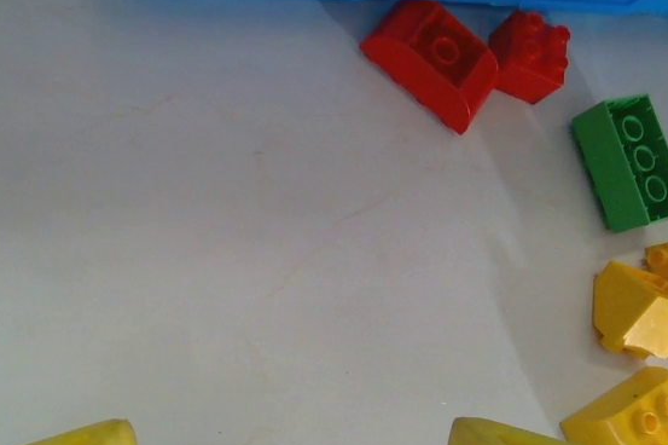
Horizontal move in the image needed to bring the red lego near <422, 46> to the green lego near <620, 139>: right.
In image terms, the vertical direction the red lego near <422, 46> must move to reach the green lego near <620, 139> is down.
